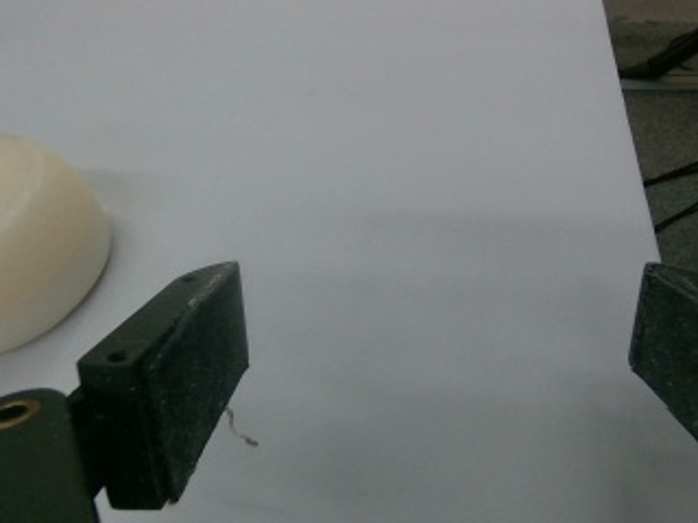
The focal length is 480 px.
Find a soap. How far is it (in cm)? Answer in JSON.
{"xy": [5, 256], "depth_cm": 12.2}
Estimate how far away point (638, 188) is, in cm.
14.5
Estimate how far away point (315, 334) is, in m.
0.13
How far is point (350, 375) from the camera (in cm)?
11.9
